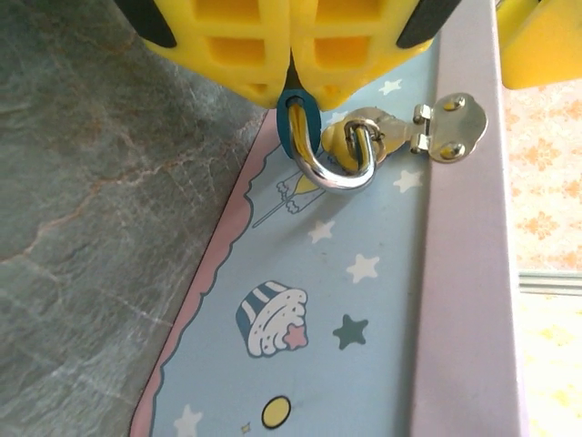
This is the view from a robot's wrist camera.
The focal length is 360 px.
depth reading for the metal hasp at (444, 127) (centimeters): 8
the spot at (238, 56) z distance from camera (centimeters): 7
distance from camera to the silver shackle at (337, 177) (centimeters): 8
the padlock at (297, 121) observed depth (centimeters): 9
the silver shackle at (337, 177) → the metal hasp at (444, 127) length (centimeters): 3
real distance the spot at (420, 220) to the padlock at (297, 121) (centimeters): 4
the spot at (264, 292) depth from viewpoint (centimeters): 8
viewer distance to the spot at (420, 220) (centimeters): 8
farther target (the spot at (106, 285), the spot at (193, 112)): spot at (193, 112)
